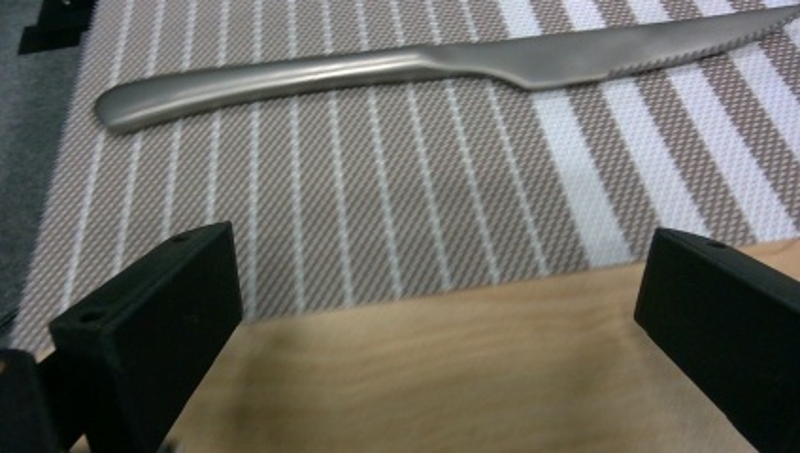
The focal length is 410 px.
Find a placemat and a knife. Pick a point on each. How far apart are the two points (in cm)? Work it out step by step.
Placemat: pixel (412, 189), depth ≈ 12.0 cm
Knife: pixel (548, 61), depth ≈ 13.1 cm
Difference in the image plane ≈ 6.1 cm
Depth difference = 13.1 − 12.0 = 1.1 cm
Distance = √(difference in the image plane² + depth difference²) = √(6.1² + 1.1²) = 6.2 cm
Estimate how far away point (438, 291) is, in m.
0.107
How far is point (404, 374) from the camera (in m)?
0.099
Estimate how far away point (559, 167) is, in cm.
12.0
